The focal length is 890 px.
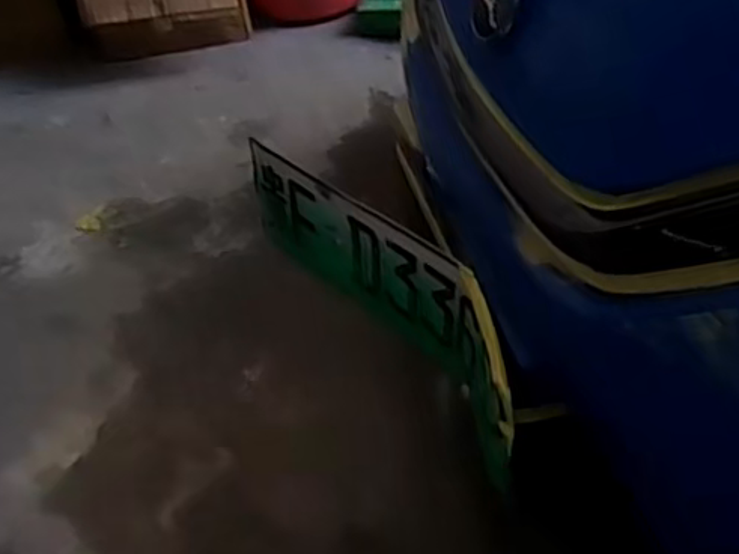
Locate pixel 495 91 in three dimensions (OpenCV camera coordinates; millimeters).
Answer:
(102, -149, 716)

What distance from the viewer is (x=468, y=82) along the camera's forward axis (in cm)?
78.1

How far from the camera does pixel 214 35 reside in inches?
82.44

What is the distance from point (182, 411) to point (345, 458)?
0.237m

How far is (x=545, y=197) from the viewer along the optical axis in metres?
0.639

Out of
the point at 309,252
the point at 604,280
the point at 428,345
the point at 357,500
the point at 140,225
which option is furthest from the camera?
the point at 140,225

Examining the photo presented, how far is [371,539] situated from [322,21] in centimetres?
143.2

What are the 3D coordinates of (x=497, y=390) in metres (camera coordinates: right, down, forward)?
(0.102, 0.091, 0.701)

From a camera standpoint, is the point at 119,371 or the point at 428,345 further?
the point at 119,371

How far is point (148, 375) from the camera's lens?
4.150 ft

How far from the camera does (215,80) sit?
2102 mm

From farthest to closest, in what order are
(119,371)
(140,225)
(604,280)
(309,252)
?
(140,225), (119,371), (309,252), (604,280)

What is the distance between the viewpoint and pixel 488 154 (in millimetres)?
719

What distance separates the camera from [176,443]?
117.9cm

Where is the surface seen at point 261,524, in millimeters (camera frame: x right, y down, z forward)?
(-132, 302, 1078)

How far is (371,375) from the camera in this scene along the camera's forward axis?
1.228 meters

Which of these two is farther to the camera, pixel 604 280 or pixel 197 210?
pixel 197 210

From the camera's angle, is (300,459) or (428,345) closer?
(428,345)

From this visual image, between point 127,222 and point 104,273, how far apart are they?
10.6 cm

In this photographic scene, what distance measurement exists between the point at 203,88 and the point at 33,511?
1.224 meters

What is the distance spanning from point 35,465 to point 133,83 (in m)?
1.148

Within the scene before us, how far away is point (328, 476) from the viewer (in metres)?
1.147

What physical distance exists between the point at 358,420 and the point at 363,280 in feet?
1.060
